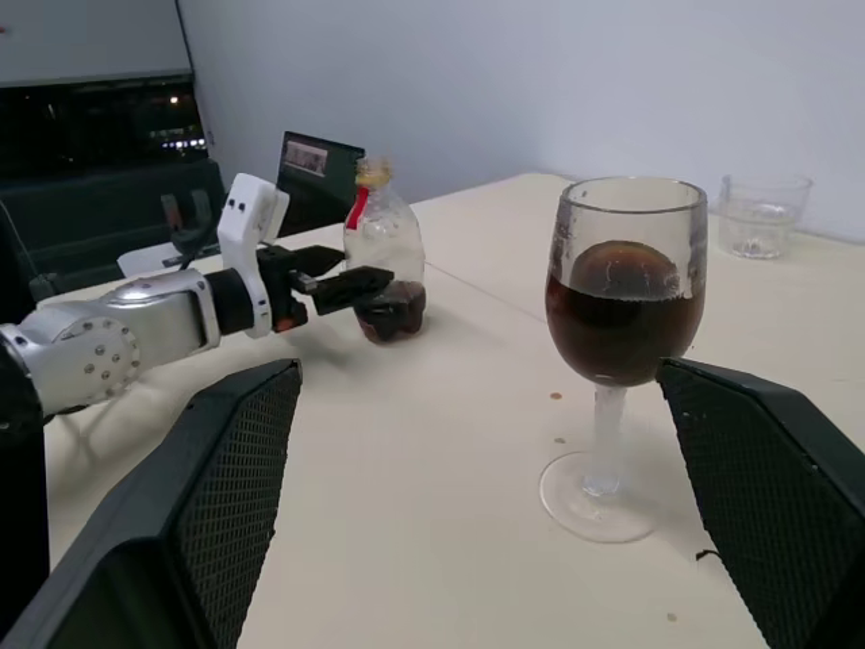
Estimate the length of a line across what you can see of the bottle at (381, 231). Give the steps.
Physical span ≈ 15.1 cm
Edges: (374, 160), (393, 340)
Span in pixels = √((393 - 374)² + (340 - 160)²) = 181 px
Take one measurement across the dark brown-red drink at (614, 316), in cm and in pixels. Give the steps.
Physical span ≈ 6.3 cm
Edges: (564, 359), (674, 265)
Span in pixels = √((674 - 564)² + (359 - 265)²) = 145 px
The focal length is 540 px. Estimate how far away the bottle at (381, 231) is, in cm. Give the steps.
Depth = focal length × physical span / span in pixels = 540 × 15.1 / 181 = 45.0 cm
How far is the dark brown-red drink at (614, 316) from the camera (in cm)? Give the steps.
Depth = focal length × physical span / span in pixels = 540 × 6.3 / 145 = 23.5 cm
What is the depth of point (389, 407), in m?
0.384
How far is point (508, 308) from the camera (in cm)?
51.1
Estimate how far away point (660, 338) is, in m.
0.221
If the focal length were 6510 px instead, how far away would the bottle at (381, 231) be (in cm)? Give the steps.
Depth = focal length × physical span / span in pixels = 6510 × 15.1 / 181 = 543.1 cm
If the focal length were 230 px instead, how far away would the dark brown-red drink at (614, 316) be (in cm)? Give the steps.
Depth = focal length × physical span / span in pixels = 230 × 6.3 / 145 = 10.0 cm
